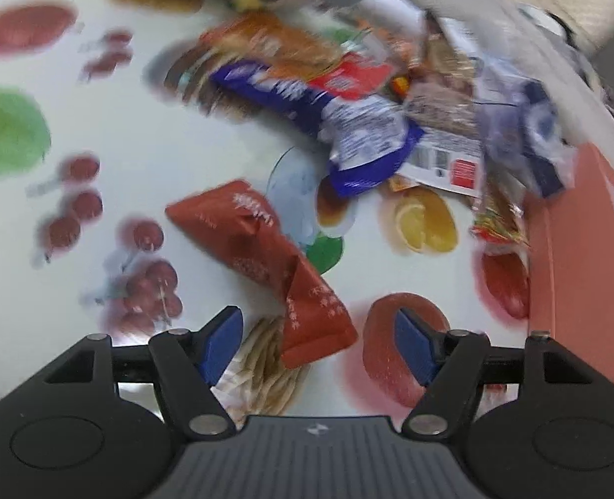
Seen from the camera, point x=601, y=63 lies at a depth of 132.5cm.
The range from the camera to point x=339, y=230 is 25.8cm.
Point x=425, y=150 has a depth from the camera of 31.9cm.
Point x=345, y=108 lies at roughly 24.5cm from the camera.
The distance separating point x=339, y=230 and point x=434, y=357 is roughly 16.3cm.
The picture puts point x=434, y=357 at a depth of 10.2cm.
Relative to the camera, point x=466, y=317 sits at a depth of 27.9cm.
